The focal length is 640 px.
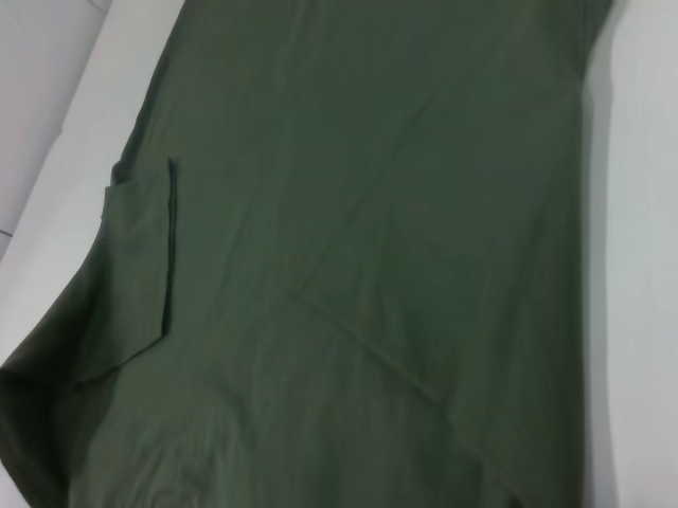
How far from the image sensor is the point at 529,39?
11.99 inches

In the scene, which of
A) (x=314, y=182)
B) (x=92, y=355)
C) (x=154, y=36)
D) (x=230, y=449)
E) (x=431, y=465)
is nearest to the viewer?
(x=431, y=465)

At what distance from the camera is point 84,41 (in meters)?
0.997

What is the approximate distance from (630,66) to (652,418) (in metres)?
0.140

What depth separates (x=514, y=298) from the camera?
25.5 cm

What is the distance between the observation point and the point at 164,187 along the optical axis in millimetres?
553

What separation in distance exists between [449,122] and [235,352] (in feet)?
0.590

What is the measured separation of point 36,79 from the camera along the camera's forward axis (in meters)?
0.944

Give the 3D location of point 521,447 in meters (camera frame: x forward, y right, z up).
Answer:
(0.231, 0.063, -0.068)

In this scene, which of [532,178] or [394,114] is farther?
[394,114]

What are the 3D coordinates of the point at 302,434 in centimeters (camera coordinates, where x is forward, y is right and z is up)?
(30.8, -2.0, -8.5)

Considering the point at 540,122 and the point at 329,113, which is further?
the point at 329,113

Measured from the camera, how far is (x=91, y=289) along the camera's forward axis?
0.569m

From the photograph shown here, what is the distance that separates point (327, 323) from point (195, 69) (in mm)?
388

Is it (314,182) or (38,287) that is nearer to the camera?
(314,182)

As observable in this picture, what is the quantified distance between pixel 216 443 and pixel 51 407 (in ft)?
0.807

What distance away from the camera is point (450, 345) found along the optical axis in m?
0.268

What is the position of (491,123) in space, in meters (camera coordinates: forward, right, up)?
(0.299, 0.068, 0.062)

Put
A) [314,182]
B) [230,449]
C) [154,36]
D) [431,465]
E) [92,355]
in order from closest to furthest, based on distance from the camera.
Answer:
1. [431,465]
2. [230,449]
3. [314,182]
4. [92,355]
5. [154,36]

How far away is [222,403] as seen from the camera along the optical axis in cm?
36.6

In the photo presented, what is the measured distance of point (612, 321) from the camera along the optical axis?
226 millimetres

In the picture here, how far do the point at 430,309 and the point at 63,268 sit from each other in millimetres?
517

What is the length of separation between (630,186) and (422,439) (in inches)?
4.97
